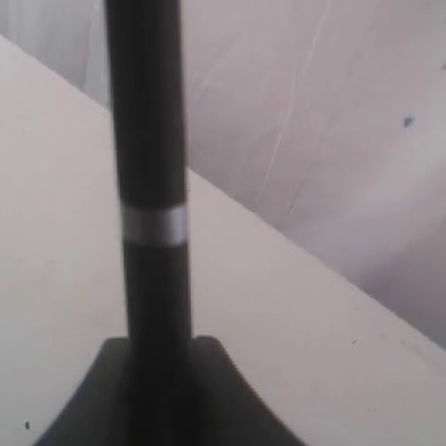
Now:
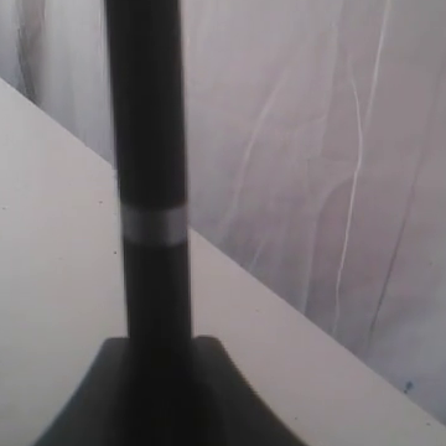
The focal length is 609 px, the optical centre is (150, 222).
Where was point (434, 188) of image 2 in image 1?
[340, 134]
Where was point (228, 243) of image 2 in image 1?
hidden
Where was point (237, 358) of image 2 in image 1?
[229, 238]
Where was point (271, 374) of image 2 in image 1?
[252, 247]
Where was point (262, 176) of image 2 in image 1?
[208, 112]
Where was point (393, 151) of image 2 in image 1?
[315, 107]
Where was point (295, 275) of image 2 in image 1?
[228, 185]
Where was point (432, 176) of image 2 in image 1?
[340, 126]
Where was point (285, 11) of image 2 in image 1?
out of view
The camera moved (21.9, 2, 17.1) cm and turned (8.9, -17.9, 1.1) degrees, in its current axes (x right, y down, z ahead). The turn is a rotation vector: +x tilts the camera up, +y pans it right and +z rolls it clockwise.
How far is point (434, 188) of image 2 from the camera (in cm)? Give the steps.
Match in image 1: (340, 134)
Lens distortion: small
With the camera's turn undone = (340, 134) rotated by (-8.9, 17.9, -1.1) degrees = (575, 217)
Parallax in x = 575 - 434 = 141 px
Pixels from centre = 575 - 150 = 425 px
Depth = (focal length · move right - pixels from centre · move ahead) / parallax = (609 · 21.9 - 425 · 17.1) / 141 = (13337.1 - 7267.5) / 141 = 6069.6 / 141 = 43.0 cm
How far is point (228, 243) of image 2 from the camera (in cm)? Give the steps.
Match in image 1: hidden, so can't triangulate
Estimated depth ≈ 68.5 cm
